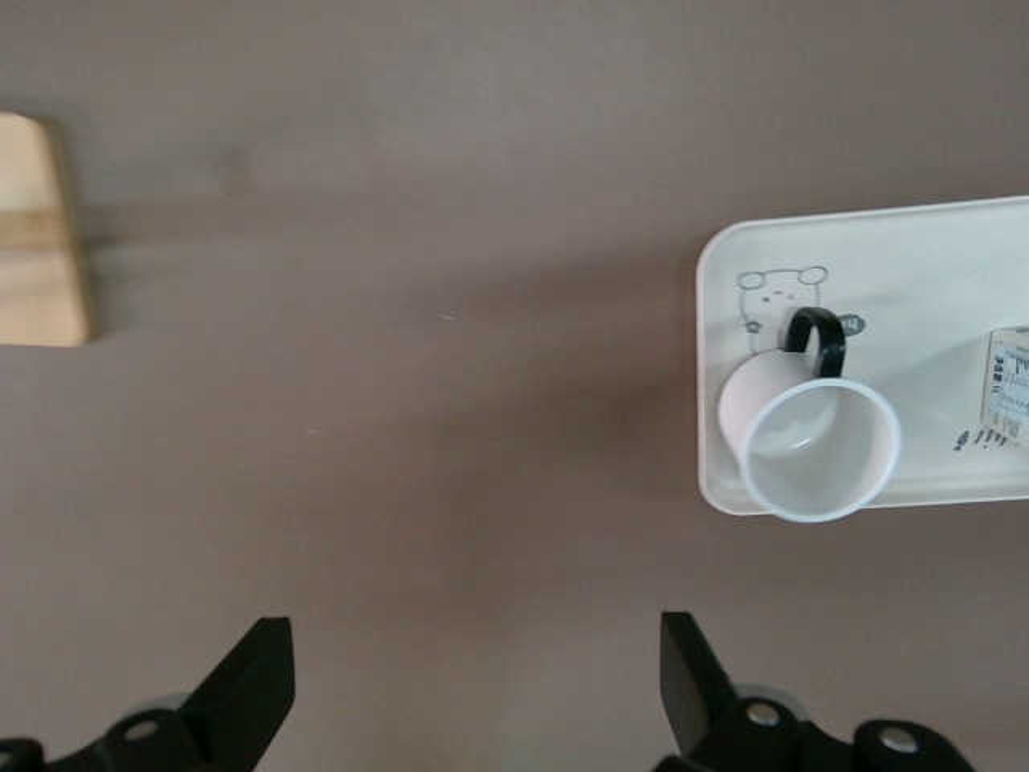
(1) Which way must the cup @ column 812, row 438 move to reach the wooden block @ column 44, row 298, left or right?
[A] left [B] right
Solution: A
(2) To drag the cup @ column 812, row 438 across to the wooden block @ column 44, row 298, does it go up or down in the image?
[A] down [B] up
Solution: B
(3) Would you say the cup @ column 812, row 438 is wider than 7 centimetres?
[A] Yes [B] No
Solution: A
(4) Image-space vertical direction needed to move the cup @ column 812, row 438 onto the tray @ column 920, row 282: up or down?
[A] down [B] up
Solution: B
